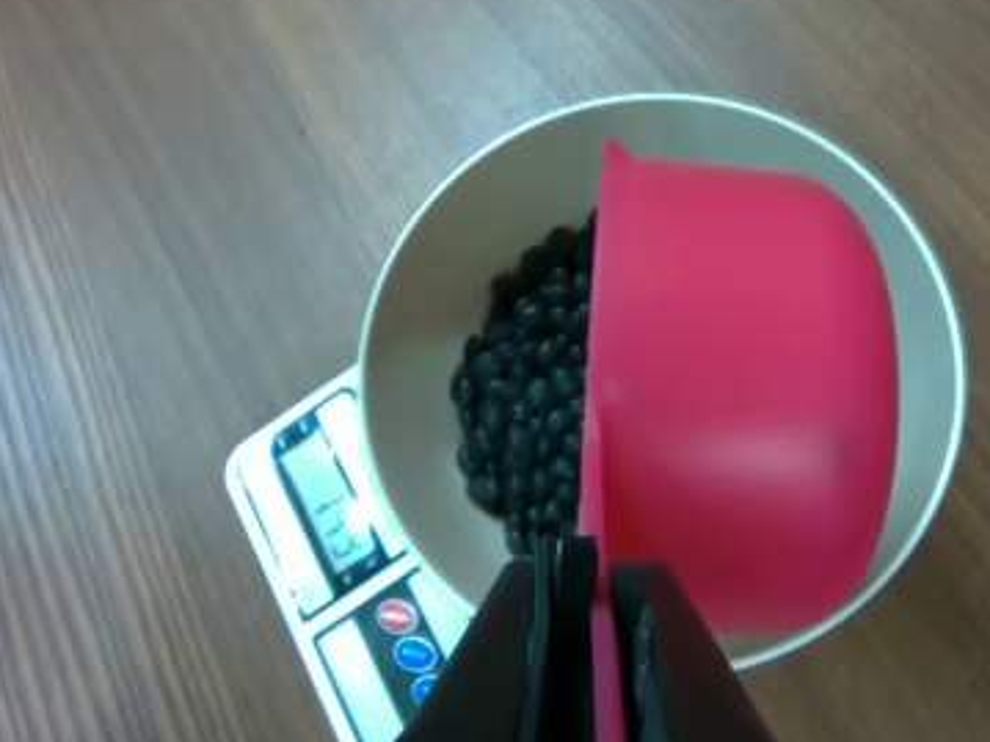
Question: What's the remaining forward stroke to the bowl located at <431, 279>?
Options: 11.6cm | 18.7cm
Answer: 18.7cm

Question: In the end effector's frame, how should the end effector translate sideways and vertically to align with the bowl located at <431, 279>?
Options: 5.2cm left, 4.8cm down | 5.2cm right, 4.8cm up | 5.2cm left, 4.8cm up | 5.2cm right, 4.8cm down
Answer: 5.2cm left, 4.8cm down

